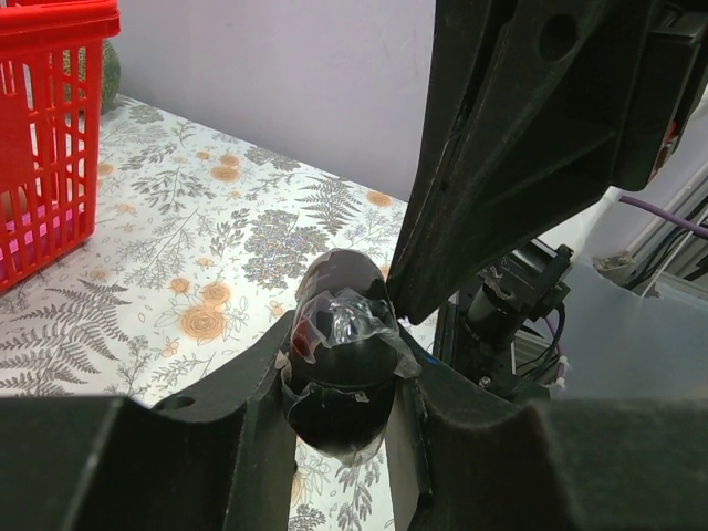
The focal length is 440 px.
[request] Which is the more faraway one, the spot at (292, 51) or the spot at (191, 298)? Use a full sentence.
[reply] Between the spot at (292, 51) and the spot at (191, 298), the greater distance from the camera belongs to the spot at (292, 51).
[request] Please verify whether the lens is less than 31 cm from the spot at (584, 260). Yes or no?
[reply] no
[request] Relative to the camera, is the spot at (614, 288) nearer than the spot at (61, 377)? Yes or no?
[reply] no
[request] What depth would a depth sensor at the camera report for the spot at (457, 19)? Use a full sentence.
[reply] In camera coordinates, the spot at (457, 19) has a depth of 10.9 cm.
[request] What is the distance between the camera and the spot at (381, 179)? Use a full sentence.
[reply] The spot at (381, 179) is at a depth of 73.9 cm.
